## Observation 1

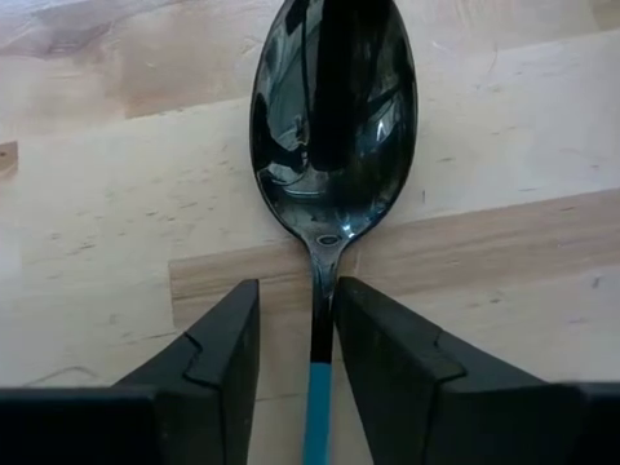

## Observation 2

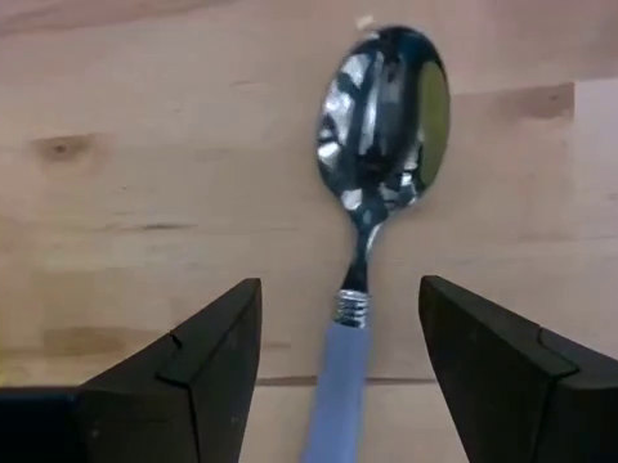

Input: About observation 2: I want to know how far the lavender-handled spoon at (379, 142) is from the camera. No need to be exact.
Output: 12 centimeters.
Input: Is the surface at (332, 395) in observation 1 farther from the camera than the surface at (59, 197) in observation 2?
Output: No.
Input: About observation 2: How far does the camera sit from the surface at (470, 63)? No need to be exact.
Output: 12 centimeters.
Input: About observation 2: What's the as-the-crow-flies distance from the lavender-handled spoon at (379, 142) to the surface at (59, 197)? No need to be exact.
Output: 11 centimeters.
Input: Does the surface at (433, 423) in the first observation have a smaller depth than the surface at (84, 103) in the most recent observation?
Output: Yes.
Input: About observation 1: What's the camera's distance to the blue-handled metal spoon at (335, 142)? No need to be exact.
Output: 10 centimeters.
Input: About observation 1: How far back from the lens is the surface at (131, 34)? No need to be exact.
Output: 12 centimeters.
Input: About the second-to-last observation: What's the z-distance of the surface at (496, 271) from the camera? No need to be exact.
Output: 11 centimeters.
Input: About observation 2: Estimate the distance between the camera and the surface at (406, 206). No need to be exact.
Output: 12 centimeters.
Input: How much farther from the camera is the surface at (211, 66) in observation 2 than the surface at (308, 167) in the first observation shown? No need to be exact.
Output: 3 centimeters.
